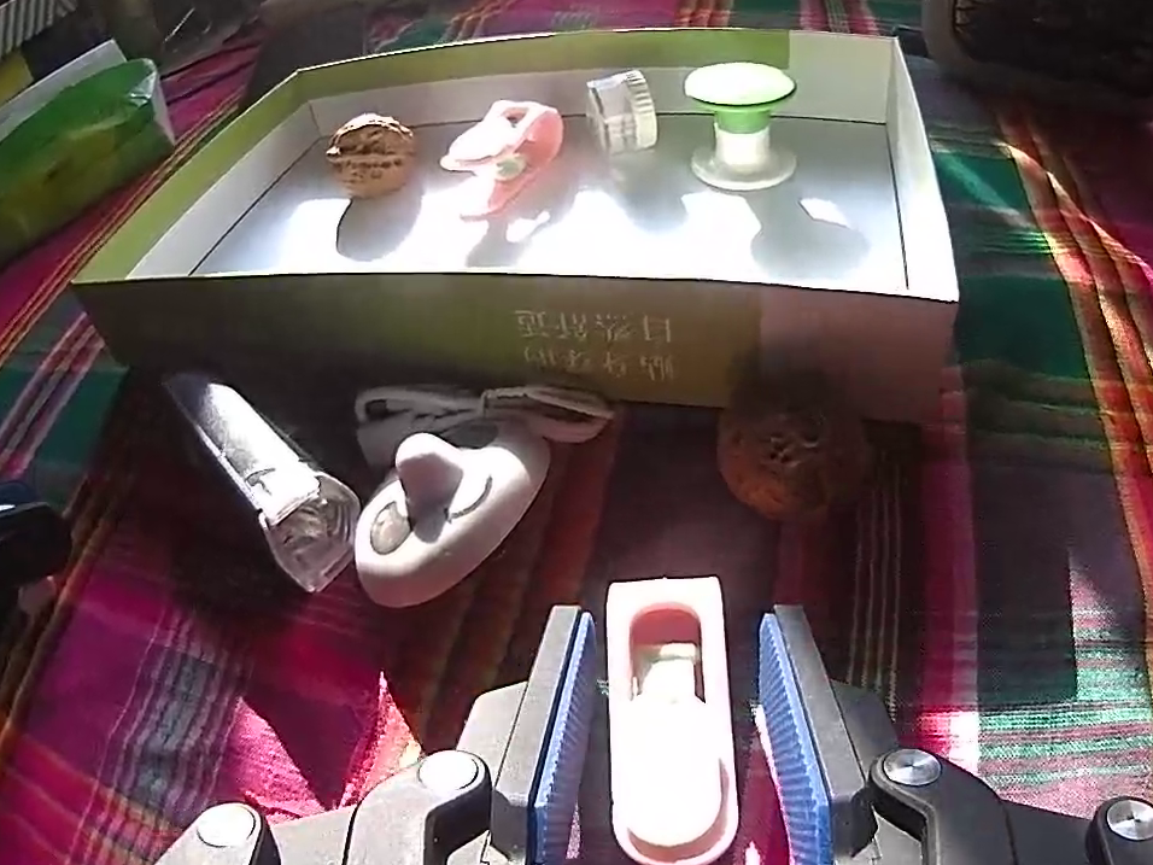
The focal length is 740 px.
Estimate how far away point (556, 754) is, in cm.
8.5
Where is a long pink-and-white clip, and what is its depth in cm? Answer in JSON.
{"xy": [672, 719], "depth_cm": 11.0}
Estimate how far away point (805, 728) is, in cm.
8.7
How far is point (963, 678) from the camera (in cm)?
12.1
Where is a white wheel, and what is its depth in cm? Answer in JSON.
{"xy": [624, 110], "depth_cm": 22.0}
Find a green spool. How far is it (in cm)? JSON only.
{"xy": [738, 122], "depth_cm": 20.7}
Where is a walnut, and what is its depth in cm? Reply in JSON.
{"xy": [370, 152], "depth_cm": 22.4}
